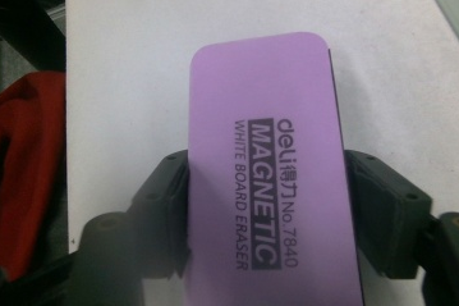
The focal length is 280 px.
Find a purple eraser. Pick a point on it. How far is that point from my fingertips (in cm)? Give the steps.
Where the fingertips would meet: pixel (264, 168), depth ≈ 11.2 cm
Purple eraser: pixel (271, 243), depth ≈ 7.1 cm
Ahead = object depth - fingertip depth = 7.1 - 11.2 = -4.1 cm
Right of the fingertips ≈ -0.1 cm
Down from the fingertips ≈ 1.7 cm
Total distance = √(ahead² + right² + down²) = √((-4.1)² + (-0.1)² + 1.7²) = 4.4 cm
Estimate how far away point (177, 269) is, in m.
0.07
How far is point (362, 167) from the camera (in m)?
0.08
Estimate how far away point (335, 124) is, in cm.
7.7
